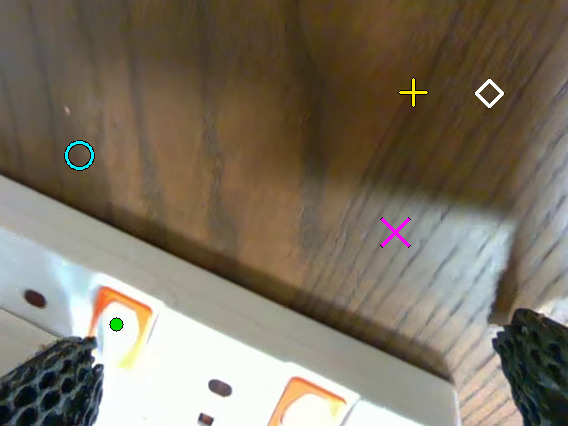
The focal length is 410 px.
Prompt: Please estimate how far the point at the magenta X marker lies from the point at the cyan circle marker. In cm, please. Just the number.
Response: 8.3

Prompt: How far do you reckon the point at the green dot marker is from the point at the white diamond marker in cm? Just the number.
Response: 9.9

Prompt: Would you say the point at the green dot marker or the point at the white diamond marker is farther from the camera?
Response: point at the green dot marker

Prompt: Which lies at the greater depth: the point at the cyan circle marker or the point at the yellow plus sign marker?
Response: point at the cyan circle marker

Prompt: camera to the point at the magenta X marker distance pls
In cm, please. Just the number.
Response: 9.4

